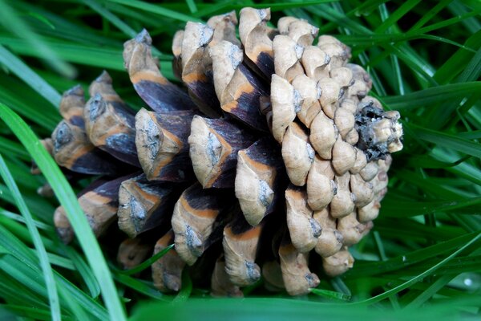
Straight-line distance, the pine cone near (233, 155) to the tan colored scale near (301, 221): 0.02 m.
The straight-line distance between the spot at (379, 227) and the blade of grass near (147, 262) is 0.07 m.
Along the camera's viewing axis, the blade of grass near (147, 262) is 0.22 m out.
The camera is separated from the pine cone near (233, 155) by 0.21 m.
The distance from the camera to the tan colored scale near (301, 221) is 0.20 m.
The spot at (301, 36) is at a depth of 0.22 m.
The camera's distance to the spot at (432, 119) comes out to 0.24 m.
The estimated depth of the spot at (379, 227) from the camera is 0.25 m.
